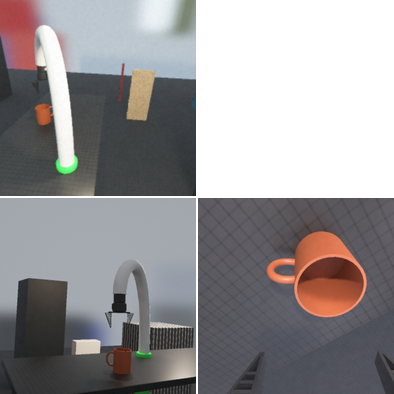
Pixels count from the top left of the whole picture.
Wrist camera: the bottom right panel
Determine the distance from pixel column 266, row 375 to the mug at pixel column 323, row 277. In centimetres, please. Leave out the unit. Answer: 172.5
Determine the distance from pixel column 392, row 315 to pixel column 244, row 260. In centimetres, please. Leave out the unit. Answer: 141.5
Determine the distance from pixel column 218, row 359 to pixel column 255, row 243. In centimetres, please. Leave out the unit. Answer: 28.6
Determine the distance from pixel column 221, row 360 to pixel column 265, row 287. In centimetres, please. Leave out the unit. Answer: 22.3
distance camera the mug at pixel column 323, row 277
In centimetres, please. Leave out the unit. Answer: 30.9
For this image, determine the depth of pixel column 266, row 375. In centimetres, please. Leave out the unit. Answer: 180.1
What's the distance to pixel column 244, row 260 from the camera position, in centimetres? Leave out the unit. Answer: 29.8
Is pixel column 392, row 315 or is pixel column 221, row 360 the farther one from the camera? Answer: pixel column 392, row 315
